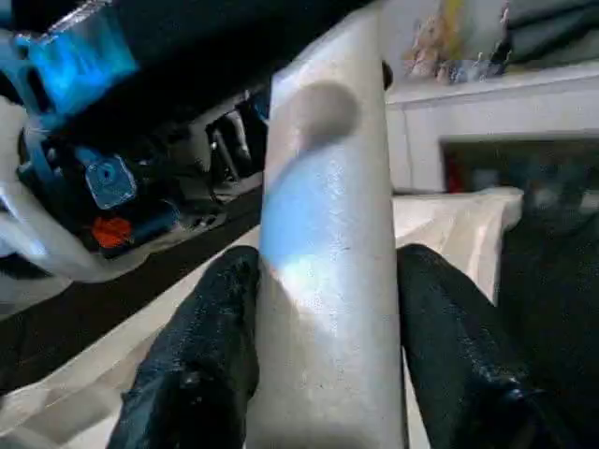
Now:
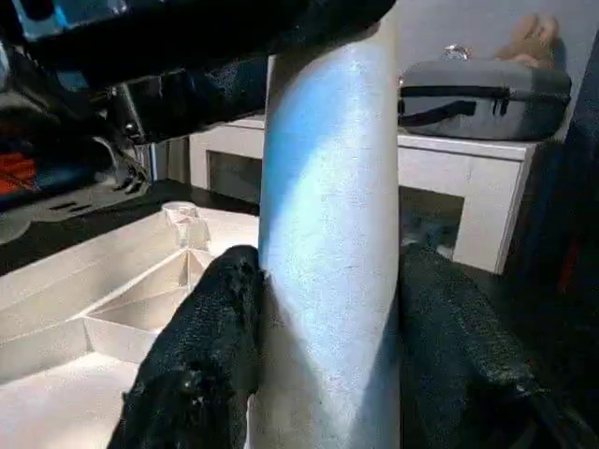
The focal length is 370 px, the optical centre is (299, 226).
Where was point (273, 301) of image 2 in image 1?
moved
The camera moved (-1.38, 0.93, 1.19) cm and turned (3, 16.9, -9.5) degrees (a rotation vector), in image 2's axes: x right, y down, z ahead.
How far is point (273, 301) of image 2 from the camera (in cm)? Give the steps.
Match in image 1: it moved, so can't triangulate
Depth by eye ≈ 9.2 cm
